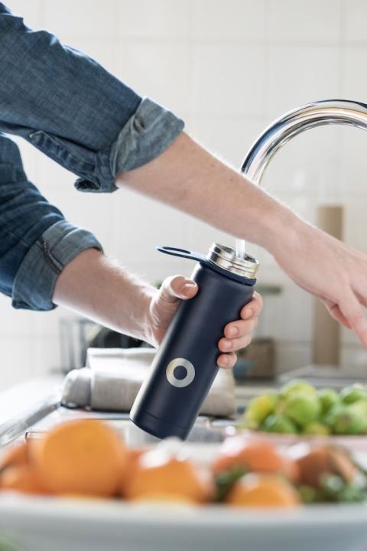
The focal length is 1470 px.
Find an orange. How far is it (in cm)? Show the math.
Location: (80, 458)
Opposite edges: (31, 457), (122, 460)
Size in the image = sqrt((122 - 31)^2 + (460 - 457)^2) = 91 px
True size: about 6.9 cm
Depth = focal length * true size / size in the image = 1470 * 6.9 / 91 = 111.5 cm
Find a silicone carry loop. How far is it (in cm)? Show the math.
Location: (205, 262)
Opposite edges: (158, 245), (254, 283)
Size in the image = sqrt((254 - 158)^2 + (283 - 245)^2) = 103 px
True size: about 12.0 cm
Depth = focal length * true size / size in the image = 1470 * 12.0 / 103 = 171.3 cm
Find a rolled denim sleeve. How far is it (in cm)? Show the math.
Location: (48, 264)
Opposite edges: (15, 308), (76, 227)
Size in the image = sqrt((76 - 15)^2 + (308 - 227)^2) = 101 px
True size: about 14.0 cm
Depth = focal length * true size / size in the image = 1470 * 14.0 / 101 = 203.8 cm
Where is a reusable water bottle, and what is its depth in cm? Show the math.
Location: (193, 343)
Opposite edges: (154, 435), (232, 249)
Size in the image = sqrt((232 - 154)^2 + (435 - 249)^2) = 202 px
True size: about 23.4 cm
Depth = focal length * true size / size in the image = 1470 * 23.4 / 202 = 170.3 cm
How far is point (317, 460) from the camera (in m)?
1.168
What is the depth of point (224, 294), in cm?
171.3
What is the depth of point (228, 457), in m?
1.155
